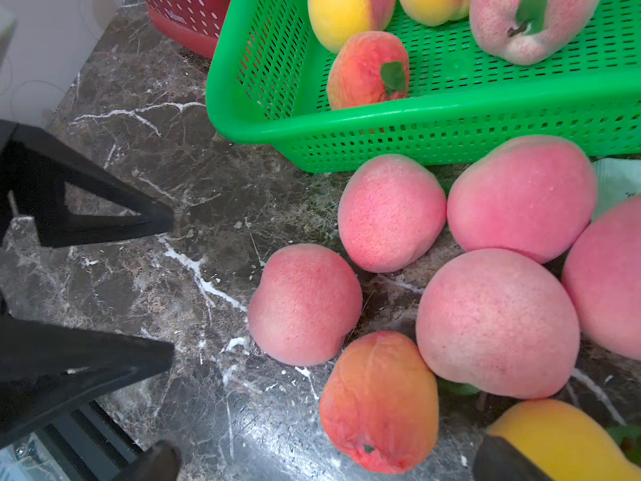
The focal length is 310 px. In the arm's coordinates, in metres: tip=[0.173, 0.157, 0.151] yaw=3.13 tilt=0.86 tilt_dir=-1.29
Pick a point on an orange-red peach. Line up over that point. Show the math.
Orange-red peach: at (378, 407)
Spot straight below the gripper: (377, 431)
Offset right in the image ≈ 0.001 m
Offset up in the image ≈ 0.011 m
Image right, in the arm's axes = (cos(yaw), sin(yaw)) = (cos(3.13), sin(3.13)) = (-1.000, 0.012)
Image up, in the arm's axes = (-sin(yaw), cos(yaw)) = (-0.012, -1.000)
Move = offset right · image right + offset up · image up = 0.001 · (-1.000, 0.012) + 0.011 · (-0.012, -1.000) = (-0.001, -0.011) m
New position = tip + move = (0.173, 0.157) + (-0.001, -0.011) = (0.172, 0.146) m
Distance to move = √((-0.001)² + (-0.011)²) = 0.011 m
Lined up to begin with (within 0.02 m)? 0.011 < 0.02, so yes
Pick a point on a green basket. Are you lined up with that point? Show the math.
Green basket: at (605, 95)
Spot straight below the gripper: (377, 431)
Offset right in the image ≈ 0.119 m
Offset up in the image ≈ 0.139 m
Image right, in the arm's axes = (cos(yaw), sin(yaw)) = (cos(3.13), sin(3.13)) = (-1.000, 0.012)
Image up, in the arm's axes = (-sin(yaw), cos(yaw)) = (-0.012, -1.000)
Move = offset right · image right + offset up · image up = 0.119 · (-1.000, 0.012) + 0.139 · (-0.012, -1.000) = (-0.121, -0.138) m
New position = tip + move = (0.173, 0.157) + (-0.121, -0.138) = (0.052, 0.019) m
Distance to move = √((-0.121)² + (-0.138)²) = 0.184 m
Lined up (within 0.02 m)? 0.184 ≥ 0.02, so no
